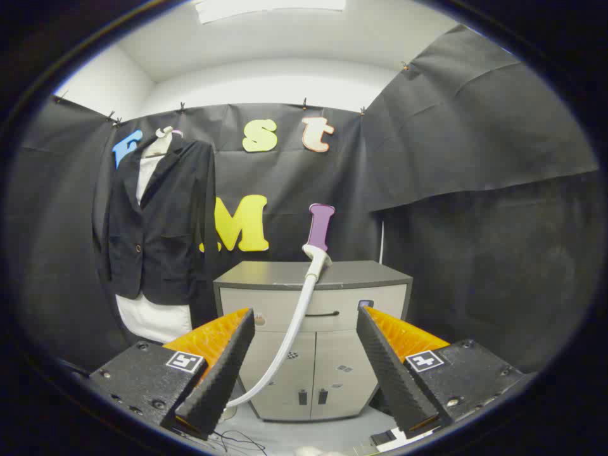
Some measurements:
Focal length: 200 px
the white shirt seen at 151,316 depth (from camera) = 17.3 in
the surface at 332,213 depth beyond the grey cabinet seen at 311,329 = 23.6 in
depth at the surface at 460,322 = 16.5 in
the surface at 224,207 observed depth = 37.4 in
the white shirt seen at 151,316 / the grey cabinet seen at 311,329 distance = 19.9 in
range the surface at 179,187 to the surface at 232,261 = 21.8 in
